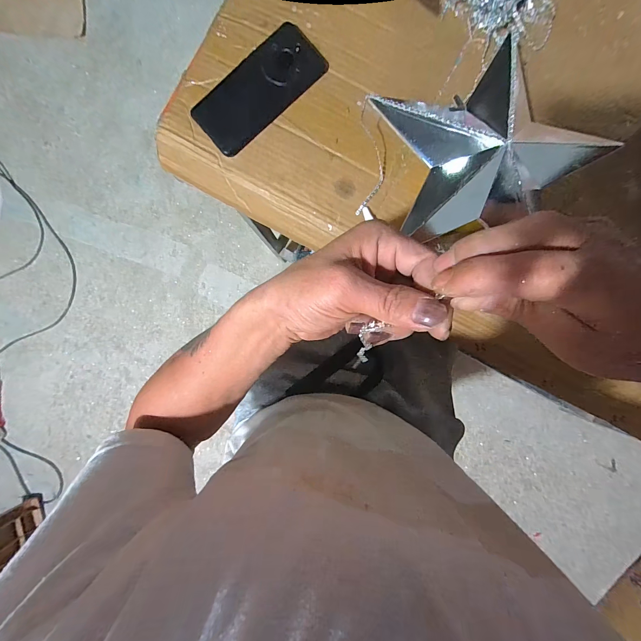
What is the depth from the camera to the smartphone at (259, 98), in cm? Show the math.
Edge pixels: (208, 136), (311, 42)
True size parallel to the image plane ≈ 17.5 cm
Size in pixels = √((311 − 208)² + (136 − 42)²) = 139 px
Focal length ≈ 300 px
Distance = focal length × true size / size in pixels = 300 × 17.5 / 139 = 37.8 cm
